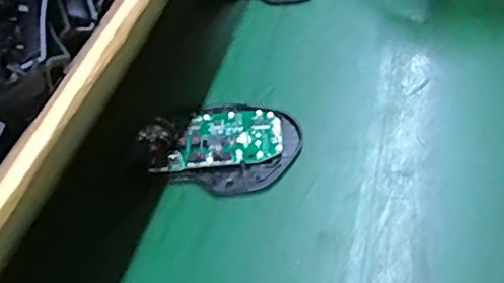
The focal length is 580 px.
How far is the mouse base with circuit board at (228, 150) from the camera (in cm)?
38.8
